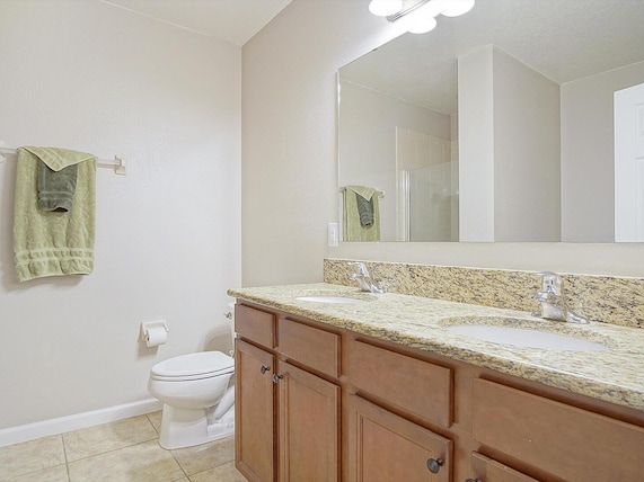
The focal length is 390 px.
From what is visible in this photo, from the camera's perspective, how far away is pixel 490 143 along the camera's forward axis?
142 centimetres

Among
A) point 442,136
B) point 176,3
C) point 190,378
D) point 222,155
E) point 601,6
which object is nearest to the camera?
point 601,6

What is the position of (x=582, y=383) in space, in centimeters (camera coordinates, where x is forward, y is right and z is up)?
(62, 42, -23)

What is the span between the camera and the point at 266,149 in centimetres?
262

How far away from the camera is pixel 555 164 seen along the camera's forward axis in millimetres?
1231

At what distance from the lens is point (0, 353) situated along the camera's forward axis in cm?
207

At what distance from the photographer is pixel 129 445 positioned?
6.84ft

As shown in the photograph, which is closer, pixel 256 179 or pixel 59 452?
pixel 59 452

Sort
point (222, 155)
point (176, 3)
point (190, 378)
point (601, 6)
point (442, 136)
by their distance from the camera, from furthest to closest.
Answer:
point (222, 155) → point (176, 3) → point (190, 378) → point (442, 136) → point (601, 6)

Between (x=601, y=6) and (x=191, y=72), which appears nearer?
(x=601, y=6)

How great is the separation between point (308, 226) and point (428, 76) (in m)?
1.02

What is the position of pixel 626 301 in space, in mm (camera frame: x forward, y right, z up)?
(1032, 812, -161)

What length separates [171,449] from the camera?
2.03m

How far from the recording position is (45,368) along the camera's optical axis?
7.19 ft

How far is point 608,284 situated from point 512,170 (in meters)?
0.48

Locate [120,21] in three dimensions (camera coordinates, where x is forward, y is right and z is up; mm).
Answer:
(2415, -1253, 1363)

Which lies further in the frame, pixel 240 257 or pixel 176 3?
pixel 240 257

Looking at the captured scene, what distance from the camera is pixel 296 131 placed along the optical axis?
235 cm

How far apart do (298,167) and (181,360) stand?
1.30m

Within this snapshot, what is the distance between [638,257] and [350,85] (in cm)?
146

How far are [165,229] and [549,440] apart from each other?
2.43 m

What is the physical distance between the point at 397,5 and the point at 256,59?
1.34m

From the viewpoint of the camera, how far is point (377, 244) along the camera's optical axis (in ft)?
6.16
